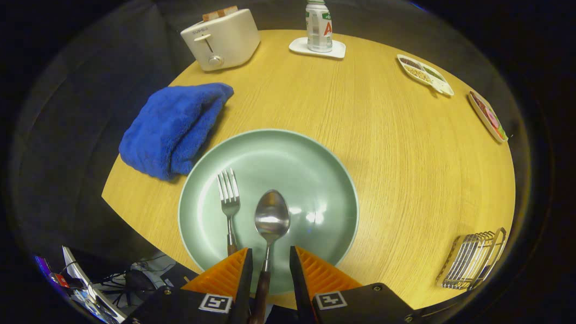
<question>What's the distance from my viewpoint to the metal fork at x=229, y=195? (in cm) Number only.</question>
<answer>20.0</answer>
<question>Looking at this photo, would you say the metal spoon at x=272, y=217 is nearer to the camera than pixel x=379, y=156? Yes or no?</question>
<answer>yes</answer>
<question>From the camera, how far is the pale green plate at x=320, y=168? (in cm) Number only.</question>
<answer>20.0</answer>
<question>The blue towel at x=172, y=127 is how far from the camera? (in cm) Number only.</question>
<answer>18.7</answer>
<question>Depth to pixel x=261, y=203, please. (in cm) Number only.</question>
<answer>18.9</answer>
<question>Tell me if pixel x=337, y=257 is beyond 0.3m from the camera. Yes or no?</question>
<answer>no</answer>
